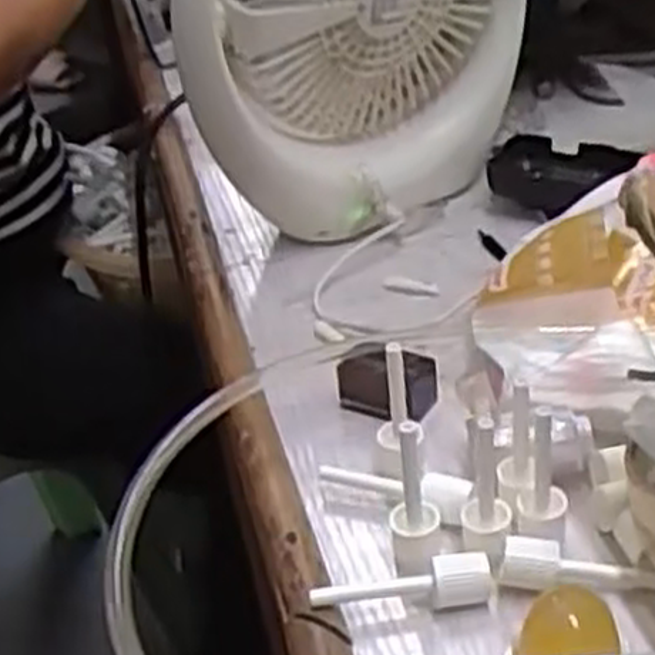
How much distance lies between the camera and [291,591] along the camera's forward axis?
0.409 metres

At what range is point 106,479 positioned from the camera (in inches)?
37.67

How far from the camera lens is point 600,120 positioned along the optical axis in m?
0.748

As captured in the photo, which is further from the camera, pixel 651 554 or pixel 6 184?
pixel 6 184

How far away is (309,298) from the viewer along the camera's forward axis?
0.578 metres

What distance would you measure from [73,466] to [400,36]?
51.4 centimetres

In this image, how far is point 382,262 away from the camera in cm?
60.9

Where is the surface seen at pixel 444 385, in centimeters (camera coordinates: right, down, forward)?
(5.5, 2.7, 52.4)

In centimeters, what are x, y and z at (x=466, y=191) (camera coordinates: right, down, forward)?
(8.2, -8.0, 65.9)

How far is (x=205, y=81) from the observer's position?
0.583 metres

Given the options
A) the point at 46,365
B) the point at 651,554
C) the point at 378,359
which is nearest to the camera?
the point at 651,554

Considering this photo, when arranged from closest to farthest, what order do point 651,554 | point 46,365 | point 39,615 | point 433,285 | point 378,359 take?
point 651,554 < point 378,359 < point 433,285 < point 46,365 < point 39,615

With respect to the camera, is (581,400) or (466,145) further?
(466,145)

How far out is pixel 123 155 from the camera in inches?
41.39

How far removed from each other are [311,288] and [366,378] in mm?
109

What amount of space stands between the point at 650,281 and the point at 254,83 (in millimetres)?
221

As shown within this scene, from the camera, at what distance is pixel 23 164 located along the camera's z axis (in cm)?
93.8

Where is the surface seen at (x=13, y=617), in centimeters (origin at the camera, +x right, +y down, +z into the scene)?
(-42.4, 39.5, 156.4)

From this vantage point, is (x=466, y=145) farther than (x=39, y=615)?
No

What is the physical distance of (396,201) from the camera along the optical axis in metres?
0.629

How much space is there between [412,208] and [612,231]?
0.150m

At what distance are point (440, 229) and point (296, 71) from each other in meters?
0.116

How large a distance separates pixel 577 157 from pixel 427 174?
0.089 metres
